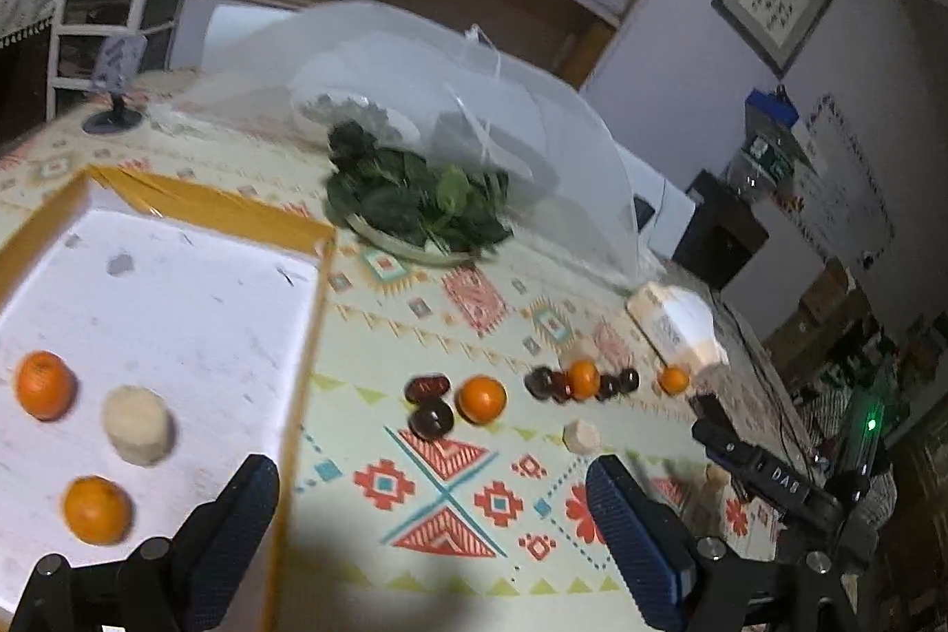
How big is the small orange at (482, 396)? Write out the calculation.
Physical span: about 3.4 cm
Endpoints: (467, 420), (495, 379)
Apparent span = sqrt((495 - 467)^2 + (420 - 379)^2) = 50 px
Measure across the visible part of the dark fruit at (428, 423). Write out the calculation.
Physical span: about 2.8 cm
Endpoints: (416, 436), (448, 404)
Apparent span = sqrt((448 - 416)^2 + (436 - 404)^2) = 45 px
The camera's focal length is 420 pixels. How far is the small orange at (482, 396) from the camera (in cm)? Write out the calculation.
Depth = focal length * physical span / apparent span = 420 * 3.4 / 50 = 28.6 cm
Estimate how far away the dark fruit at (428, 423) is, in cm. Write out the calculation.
Depth = focal length * physical span / apparent span = 420 * 2.8 / 45 = 26.1 cm
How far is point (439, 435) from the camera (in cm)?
26.4
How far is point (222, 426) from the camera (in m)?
0.214
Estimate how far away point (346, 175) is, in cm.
38.8
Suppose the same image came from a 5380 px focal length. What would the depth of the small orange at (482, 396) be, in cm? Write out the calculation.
Depth = focal length * physical span / apparent span = 5380 * 3.4 / 50 = 365.8 cm
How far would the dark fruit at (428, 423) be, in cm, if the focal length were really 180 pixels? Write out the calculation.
Depth = focal length * physical span / apparent span = 180 * 2.8 / 45 = 11.2 cm
